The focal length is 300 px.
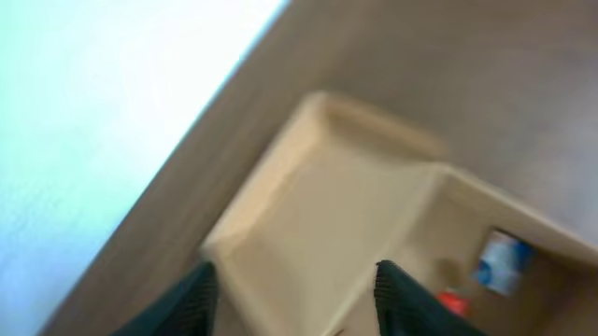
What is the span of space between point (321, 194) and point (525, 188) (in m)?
0.207

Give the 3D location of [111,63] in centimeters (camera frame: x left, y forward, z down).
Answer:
(25.6, 40.9, -14.3)

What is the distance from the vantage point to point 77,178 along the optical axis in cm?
45.3

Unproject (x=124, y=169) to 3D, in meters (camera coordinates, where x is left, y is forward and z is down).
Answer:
(0.282, 0.487, 0.001)

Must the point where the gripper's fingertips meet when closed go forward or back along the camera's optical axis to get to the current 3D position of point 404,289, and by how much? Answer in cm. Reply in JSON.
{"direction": "back", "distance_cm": 2.3}

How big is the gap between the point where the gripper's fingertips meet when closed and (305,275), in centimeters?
19.1

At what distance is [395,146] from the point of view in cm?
26.8

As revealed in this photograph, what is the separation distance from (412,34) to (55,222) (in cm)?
59.1

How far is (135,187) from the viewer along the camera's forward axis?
0.511 meters

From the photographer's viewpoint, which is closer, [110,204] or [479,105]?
[479,105]

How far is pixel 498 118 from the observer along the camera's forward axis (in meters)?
0.330

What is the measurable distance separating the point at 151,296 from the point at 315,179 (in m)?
0.328

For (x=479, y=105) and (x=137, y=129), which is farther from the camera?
(x=137, y=129)

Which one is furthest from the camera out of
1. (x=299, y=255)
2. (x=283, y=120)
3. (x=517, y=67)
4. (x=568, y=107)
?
(x=283, y=120)

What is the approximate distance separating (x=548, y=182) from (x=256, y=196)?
29.4 cm

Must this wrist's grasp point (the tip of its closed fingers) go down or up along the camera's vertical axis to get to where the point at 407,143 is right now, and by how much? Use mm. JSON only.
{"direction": "up", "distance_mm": 56}

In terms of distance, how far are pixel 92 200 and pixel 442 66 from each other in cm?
54.7

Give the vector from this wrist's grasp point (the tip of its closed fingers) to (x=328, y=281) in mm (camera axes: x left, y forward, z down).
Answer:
(-26, 166, 64)

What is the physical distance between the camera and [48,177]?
0.430 m

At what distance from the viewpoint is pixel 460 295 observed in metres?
0.303

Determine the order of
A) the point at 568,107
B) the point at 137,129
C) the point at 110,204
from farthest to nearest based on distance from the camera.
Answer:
the point at 110,204, the point at 137,129, the point at 568,107

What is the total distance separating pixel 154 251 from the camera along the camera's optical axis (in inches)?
18.50

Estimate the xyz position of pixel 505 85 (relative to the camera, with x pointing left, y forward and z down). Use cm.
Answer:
(-23.1, 33.6, -9.3)

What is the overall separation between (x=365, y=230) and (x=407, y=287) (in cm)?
19.0

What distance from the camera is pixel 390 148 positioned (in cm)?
27.1

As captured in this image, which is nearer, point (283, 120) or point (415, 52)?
point (415, 52)

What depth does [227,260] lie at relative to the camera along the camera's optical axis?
1.009 ft
